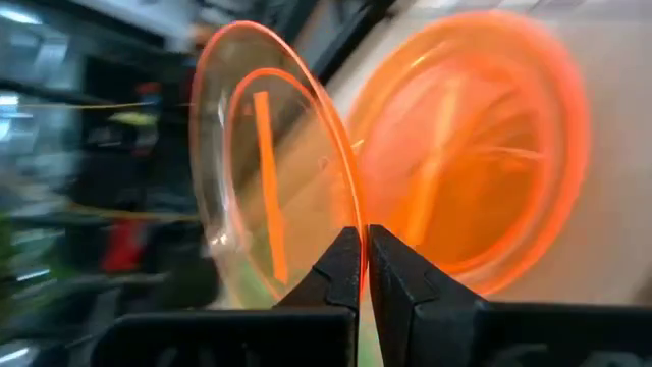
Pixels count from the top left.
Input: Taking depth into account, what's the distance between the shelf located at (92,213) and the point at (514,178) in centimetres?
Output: Roughly 284.5 centimetres.
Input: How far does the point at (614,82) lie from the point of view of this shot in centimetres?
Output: Roughly 13.4 centimetres.
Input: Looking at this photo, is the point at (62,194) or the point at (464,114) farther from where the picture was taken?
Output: The point at (62,194).
